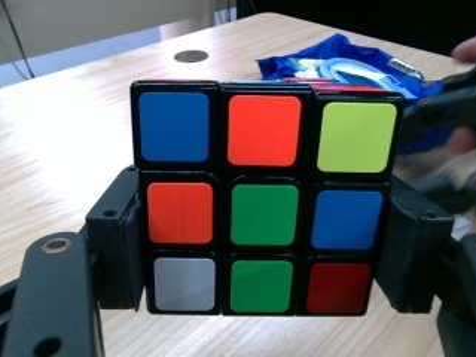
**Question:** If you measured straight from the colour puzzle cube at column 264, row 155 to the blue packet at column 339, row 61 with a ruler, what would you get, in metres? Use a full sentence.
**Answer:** A string stretched from the colour puzzle cube at column 264, row 155 to the blue packet at column 339, row 61 would measure 0.300 metres.

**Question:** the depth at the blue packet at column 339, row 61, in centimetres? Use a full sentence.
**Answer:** The distance between the lens and the blue packet at column 339, row 61 is 33.1 centimetres.

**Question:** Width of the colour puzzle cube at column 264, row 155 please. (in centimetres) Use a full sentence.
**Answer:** The real-world width of the colour puzzle cube at column 264, row 155 is close to 6.3 centimetres.

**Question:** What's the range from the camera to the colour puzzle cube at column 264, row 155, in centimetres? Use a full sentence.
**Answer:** The colour puzzle cube at column 264, row 155 appears at a camera distance of 7.9 centimetres.

